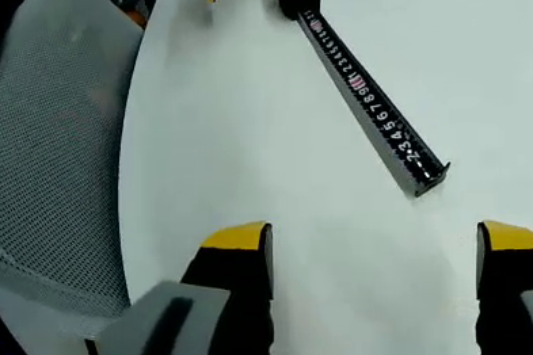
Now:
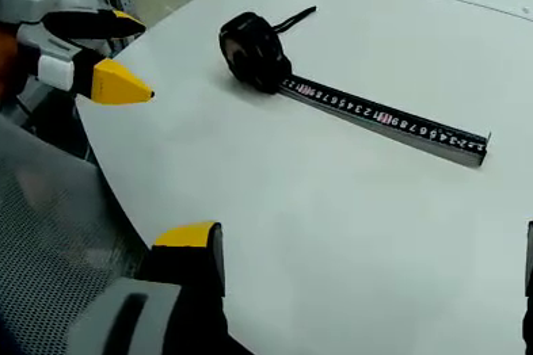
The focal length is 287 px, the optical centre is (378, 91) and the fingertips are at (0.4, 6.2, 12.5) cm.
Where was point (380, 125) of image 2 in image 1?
[347, 88]
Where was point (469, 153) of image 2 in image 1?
[409, 175]
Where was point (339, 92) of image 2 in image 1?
[338, 39]
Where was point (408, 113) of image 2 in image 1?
[382, 90]
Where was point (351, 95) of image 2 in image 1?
[345, 47]
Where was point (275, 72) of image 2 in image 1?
out of view
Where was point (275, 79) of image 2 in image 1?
[298, 6]
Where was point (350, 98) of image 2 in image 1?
[342, 48]
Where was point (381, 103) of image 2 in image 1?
[365, 67]
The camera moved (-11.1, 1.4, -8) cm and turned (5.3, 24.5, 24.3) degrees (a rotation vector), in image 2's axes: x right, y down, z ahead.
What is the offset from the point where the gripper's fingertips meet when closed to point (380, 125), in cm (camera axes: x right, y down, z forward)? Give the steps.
In image 1: (347, 88)
Lens distortion: small
Without the rotation = (347, 88) rotated by (-5.3, -24.5, -24.3) degrees = (219, 160)
Disparity in x = 219 - 380 = -161 px
Pixels from centre = 219 - 378 = -159 px
Depth = (focal length * move right - pixels from centre * move ahead) / disparity = (287 * (-11.1) - (-159) * (-8)) / (-161) = (-3185.7 - 1272) / (-161) = -4457.7 / (-161) = 27.7 cm
Right of the camera = (x - centre x) * depth / focal length = (380 - 378) * 27.7 / 287 = 0.2 cm
Down from the camera = (y - centre y) * depth / focal length = (125 - 91) * 27.7 / 287 = 3.3 cm
From the fingertips = (right, down, depth) - fingertips = (0.2, 3.3, 27.7) - (0.4, 6.2, 12.5) = (-0.2, -2.9, 15.2) cm
If I closed now, would that point be between the fingertips? no
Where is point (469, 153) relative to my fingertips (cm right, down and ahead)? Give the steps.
In image 1: (409, 175)
Lens distortion: small
Without the rotation = (409, 175) rotated by (-5.3, -24.5, -24.3) degrees = (326, 211)
Disparity in x = 326 - 469 = -143 px
Pixels from centre = 326 - 378 = -52 px
Depth = (focal length * move right - pixels from centre * move ahead) / disparity = (287 * (-11.1) - (-52) * (-8)) / (-143) = (-3185.7 - 416) / (-143) = -3601.7 / (-143) = 25.2 cm
Right of the camera ~ 8.4 cm
Down from the camera ~ 5.8 cm
From the fingertips = (right, down, depth) - fingertips = (8.4, 5.8, 25.2) - (0.4, 6.2, 12.5) = (8.0, -0.4, 12.7) cm
If I closed now, would that point be between the fingertips? no
